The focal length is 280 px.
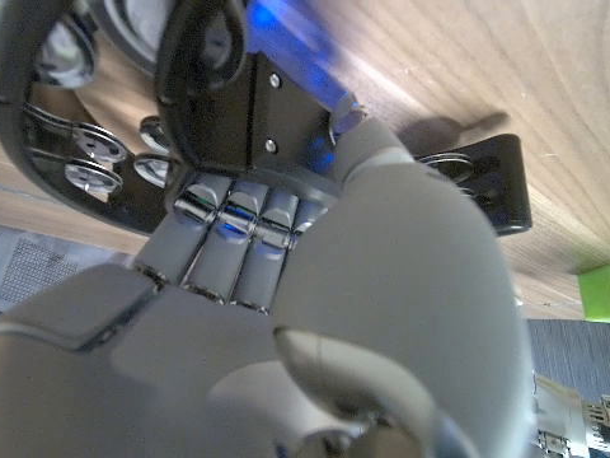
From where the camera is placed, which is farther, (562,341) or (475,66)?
(562,341)

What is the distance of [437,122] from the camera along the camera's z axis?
171mm

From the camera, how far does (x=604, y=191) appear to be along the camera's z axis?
0.227 m

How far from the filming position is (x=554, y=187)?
8.89 inches

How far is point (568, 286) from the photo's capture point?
0.480 metres

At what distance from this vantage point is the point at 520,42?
0.129 meters

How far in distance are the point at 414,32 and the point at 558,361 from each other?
7.626 feet

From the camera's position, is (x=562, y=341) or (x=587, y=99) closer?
(x=587, y=99)

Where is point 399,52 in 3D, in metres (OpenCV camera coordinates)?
(0.041, -0.072, 0.133)

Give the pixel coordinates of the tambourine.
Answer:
(51,127)

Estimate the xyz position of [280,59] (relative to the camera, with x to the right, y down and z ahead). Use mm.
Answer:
(-13, -75, 137)

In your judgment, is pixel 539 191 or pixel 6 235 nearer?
pixel 539 191

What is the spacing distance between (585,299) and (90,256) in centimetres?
81.8

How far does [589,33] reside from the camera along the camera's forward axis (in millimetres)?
125

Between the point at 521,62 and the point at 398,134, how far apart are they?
0.059 m

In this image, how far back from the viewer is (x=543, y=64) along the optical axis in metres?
0.137

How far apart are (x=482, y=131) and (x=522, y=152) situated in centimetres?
3.7

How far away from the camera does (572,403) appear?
1.101 ft
